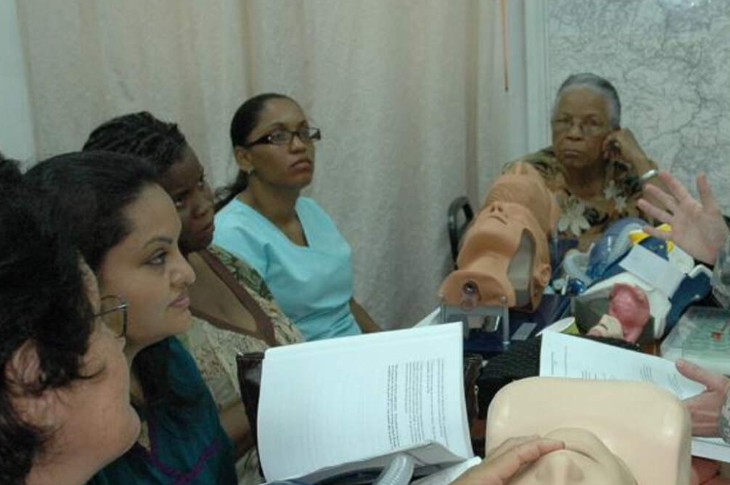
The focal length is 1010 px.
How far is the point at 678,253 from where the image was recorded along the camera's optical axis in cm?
256

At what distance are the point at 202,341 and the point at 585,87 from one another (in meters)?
2.12

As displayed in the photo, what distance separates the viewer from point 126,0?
4347mm

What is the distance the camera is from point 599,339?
6.74 feet

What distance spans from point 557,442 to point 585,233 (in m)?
2.41

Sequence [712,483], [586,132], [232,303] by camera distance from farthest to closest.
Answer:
[586,132] > [232,303] > [712,483]

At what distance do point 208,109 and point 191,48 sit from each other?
263 mm

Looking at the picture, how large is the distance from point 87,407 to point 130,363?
667 millimetres

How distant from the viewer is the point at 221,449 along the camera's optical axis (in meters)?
1.73

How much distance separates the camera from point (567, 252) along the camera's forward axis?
3252mm

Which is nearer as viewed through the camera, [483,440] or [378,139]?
[483,440]

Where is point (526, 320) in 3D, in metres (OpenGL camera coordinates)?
(0.43, -0.21, -2.65)

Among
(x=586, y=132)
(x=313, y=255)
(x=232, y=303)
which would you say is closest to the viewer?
(x=232, y=303)

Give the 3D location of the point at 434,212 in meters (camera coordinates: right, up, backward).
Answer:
(0.29, 0.12, -4.25)

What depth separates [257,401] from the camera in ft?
5.70

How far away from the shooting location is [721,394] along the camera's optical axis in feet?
5.31

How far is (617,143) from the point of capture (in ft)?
12.1

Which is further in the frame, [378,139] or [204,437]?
[378,139]

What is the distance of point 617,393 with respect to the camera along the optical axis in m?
1.40

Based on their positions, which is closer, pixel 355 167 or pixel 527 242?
pixel 527 242

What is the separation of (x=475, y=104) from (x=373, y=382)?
275 centimetres

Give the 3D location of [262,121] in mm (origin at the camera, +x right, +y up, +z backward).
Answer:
(-286, 343, -2998)

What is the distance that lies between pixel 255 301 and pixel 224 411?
37 centimetres
